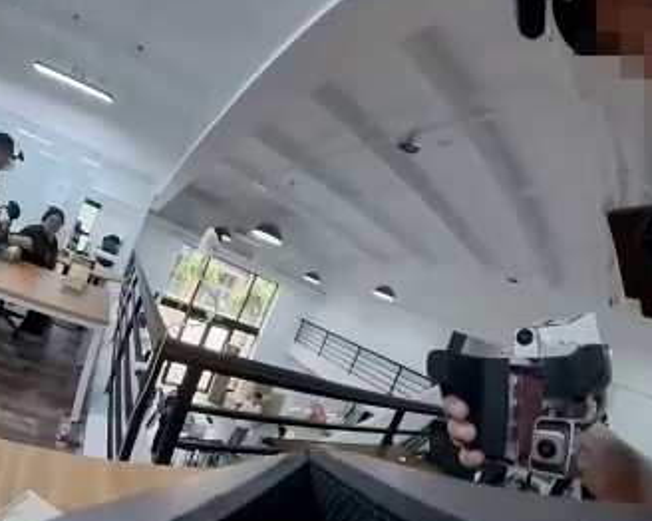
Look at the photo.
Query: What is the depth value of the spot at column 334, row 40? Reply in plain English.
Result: I'd estimate 0.93m.
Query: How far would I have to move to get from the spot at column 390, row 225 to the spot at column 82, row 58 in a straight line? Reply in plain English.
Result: Close to 6.02m.
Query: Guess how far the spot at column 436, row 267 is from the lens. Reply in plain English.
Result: That's 6.62m.
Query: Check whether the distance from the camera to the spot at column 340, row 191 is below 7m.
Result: yes
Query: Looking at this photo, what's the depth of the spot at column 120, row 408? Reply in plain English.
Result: 1.27m.
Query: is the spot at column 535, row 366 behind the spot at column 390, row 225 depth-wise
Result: no
